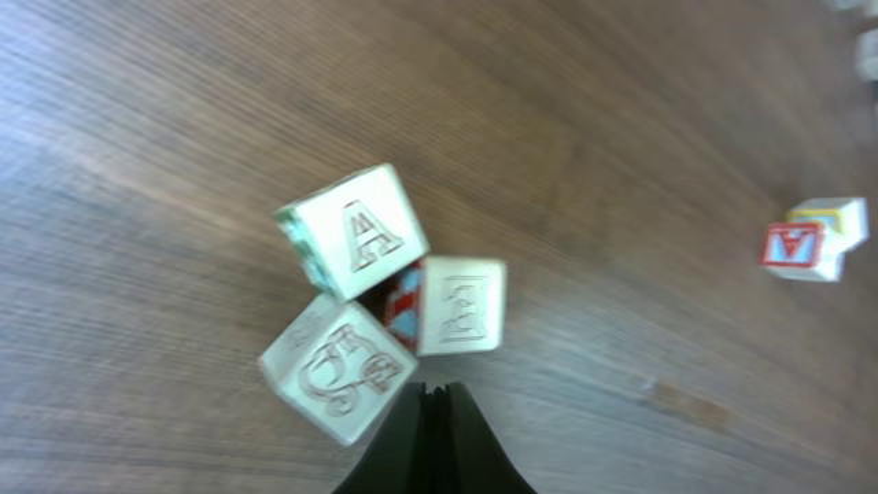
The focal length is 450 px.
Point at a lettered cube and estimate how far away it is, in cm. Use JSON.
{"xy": [446, 302], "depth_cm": 14.0}
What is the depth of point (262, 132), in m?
0.14
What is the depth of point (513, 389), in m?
0.19
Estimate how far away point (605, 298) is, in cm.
21.9
